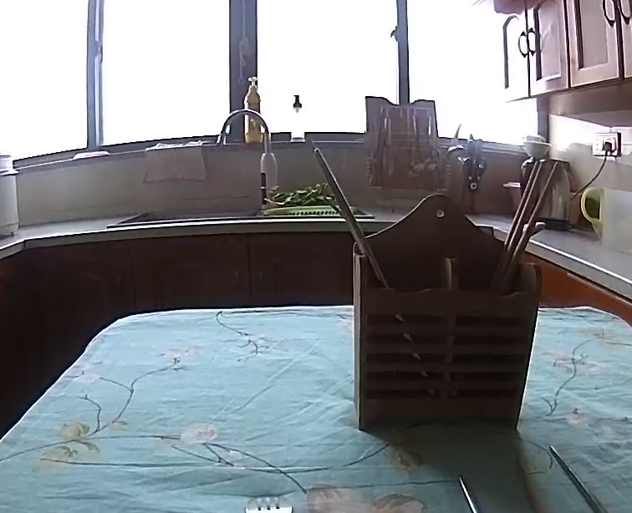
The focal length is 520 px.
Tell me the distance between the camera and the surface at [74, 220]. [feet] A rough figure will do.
5
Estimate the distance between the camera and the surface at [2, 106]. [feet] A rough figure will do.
6
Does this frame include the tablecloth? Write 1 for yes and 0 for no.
1
